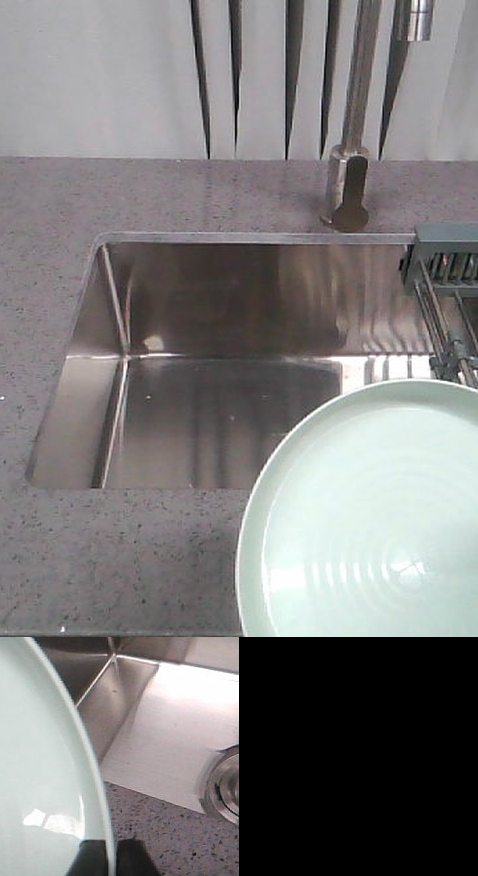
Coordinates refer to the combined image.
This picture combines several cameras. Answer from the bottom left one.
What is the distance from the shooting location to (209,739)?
0.641 m

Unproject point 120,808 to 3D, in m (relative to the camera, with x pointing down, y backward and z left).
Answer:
(0.034, -0.315, -0.001)

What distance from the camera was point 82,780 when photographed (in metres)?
0.150

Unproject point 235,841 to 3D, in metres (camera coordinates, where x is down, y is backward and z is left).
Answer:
(0.050, -0.287, -0.068)

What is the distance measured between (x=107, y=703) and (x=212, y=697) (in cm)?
15.0

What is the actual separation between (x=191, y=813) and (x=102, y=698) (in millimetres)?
438

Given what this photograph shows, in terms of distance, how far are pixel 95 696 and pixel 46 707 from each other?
22.43 inches

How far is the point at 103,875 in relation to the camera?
0.097 metres

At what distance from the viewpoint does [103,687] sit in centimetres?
73.3

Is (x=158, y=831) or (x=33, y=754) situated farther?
(x=158, y=831)

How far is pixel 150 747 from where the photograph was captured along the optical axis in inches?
25.58

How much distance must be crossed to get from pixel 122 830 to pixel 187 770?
1.075ft

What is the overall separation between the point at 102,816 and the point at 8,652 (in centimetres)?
6.4

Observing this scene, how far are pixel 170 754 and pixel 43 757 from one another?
19.33 inches

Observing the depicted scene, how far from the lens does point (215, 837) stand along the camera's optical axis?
0.951 feet

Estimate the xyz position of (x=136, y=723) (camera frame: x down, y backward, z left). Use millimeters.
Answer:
(-47, -680, -23)

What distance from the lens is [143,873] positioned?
98 mm

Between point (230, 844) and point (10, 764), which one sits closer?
point (10, 764)

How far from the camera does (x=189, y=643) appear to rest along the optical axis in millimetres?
689

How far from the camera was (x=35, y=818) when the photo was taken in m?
0.151

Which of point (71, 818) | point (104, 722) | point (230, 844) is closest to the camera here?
point (71, 818)

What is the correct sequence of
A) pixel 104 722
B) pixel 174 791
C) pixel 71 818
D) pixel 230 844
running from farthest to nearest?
pixel 104 722, pixel 174 791, pixel 230 844, pixel 71 818
